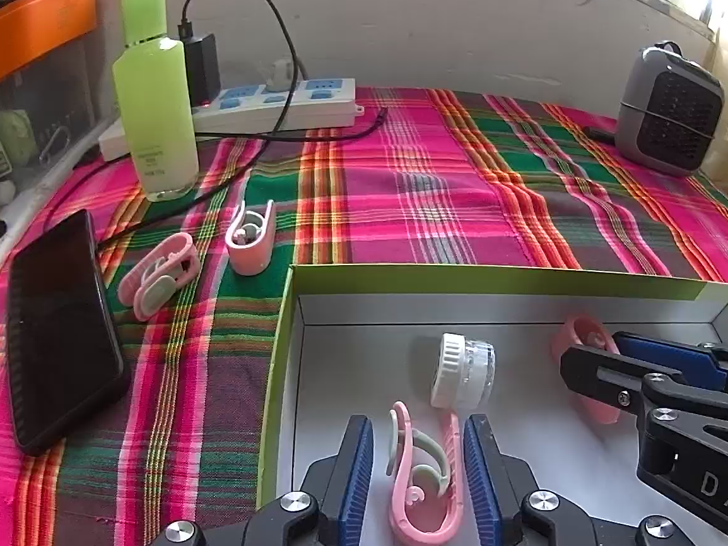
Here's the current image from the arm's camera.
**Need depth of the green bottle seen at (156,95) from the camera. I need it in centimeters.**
16.5 cm.

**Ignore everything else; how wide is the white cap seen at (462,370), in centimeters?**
2.1 cm.

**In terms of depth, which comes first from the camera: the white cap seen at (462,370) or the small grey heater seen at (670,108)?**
The white cap.

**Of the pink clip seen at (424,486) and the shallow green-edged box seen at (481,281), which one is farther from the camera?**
The shallow green-edged box.

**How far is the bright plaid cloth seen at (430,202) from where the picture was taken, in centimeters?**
23.3 cm.

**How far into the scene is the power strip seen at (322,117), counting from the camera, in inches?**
11.3 in.

